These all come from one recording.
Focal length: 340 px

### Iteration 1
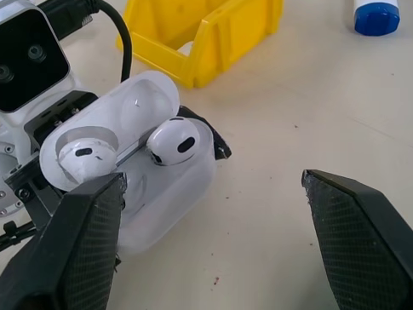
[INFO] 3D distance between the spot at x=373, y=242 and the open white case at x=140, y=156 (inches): 3.4

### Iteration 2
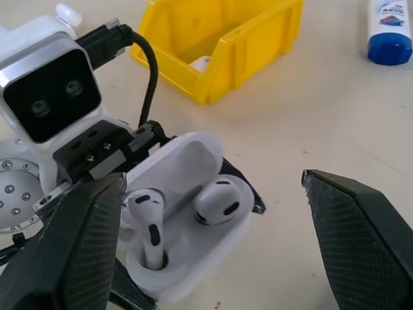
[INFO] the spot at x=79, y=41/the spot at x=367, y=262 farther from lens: spot at x=79, y=41
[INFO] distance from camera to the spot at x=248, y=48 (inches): 13.4
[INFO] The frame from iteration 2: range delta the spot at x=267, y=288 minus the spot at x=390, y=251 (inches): 7.4

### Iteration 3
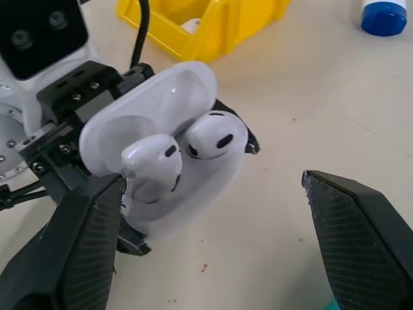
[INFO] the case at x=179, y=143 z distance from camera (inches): 4.8
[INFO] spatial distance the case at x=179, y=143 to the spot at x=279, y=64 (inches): 10.8

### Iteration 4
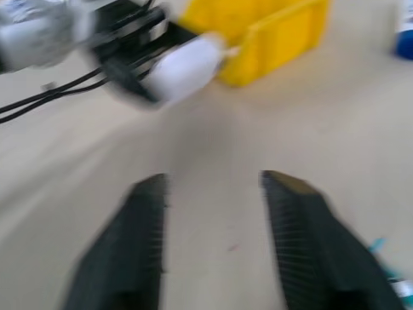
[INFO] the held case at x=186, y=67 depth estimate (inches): 8.7
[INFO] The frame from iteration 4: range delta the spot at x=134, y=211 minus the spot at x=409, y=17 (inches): -14.0
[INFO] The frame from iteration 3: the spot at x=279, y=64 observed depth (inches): 14.4
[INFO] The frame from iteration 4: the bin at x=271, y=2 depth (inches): 18.8
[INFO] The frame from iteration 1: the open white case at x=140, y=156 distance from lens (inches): 5.0
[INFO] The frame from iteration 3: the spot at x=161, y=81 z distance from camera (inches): 4.6
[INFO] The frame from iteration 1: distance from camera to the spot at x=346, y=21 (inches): 16.5
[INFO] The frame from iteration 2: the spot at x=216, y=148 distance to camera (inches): 5.1
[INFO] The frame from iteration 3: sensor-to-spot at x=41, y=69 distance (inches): 6.0
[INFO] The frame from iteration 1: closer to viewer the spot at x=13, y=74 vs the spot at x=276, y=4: spot at x=13, y=74
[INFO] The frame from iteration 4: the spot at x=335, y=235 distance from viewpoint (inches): 2.7
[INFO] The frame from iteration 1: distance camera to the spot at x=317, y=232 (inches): 3.8
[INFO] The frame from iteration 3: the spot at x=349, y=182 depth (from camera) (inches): 3.4
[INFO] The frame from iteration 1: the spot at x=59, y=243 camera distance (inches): 2.4
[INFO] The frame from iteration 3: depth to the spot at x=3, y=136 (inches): 8.0
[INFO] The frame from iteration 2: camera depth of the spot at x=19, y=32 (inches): 5.6
